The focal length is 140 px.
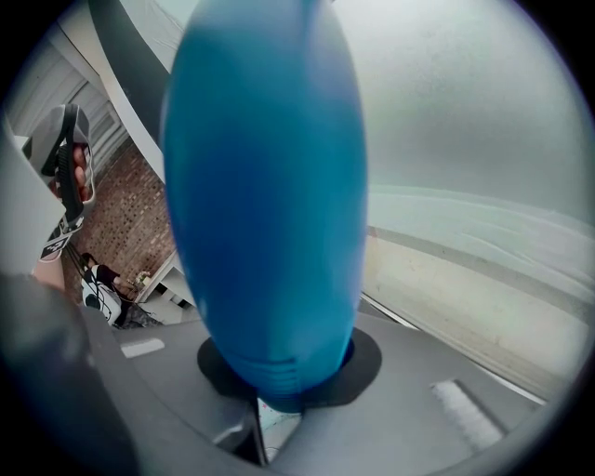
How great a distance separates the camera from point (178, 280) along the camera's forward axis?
4.858 feet

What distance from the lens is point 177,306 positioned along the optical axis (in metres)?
1.770

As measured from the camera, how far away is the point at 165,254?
1.661 metres

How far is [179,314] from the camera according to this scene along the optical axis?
1693 mm

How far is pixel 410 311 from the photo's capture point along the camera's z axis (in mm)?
277

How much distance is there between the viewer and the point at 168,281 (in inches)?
53.01
